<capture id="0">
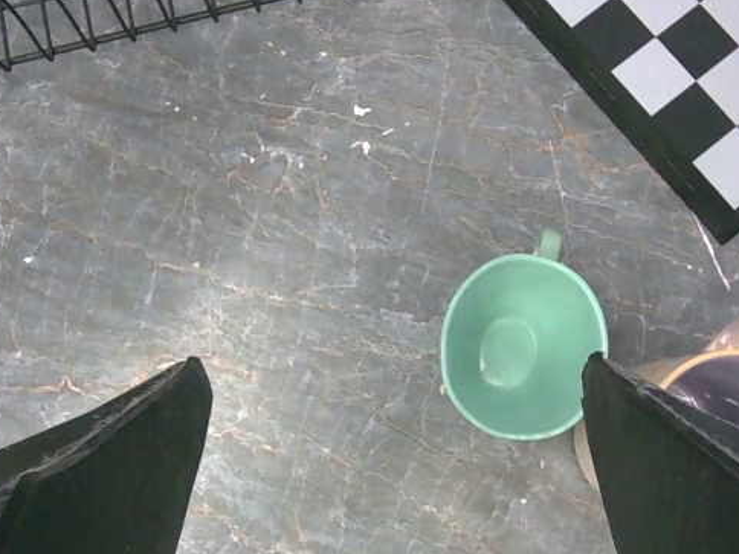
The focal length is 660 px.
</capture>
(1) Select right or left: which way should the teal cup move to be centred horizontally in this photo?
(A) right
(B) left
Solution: (B)
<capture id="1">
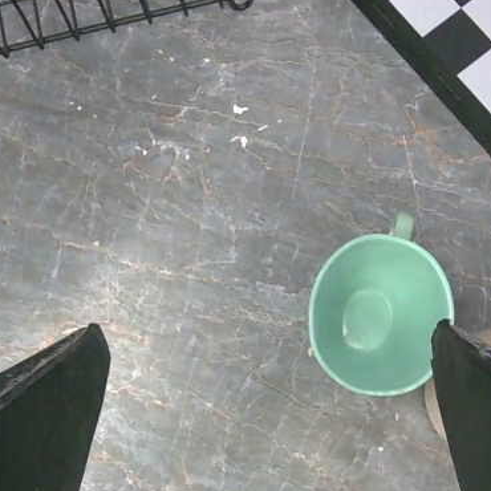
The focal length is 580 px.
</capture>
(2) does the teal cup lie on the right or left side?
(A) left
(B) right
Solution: (B)
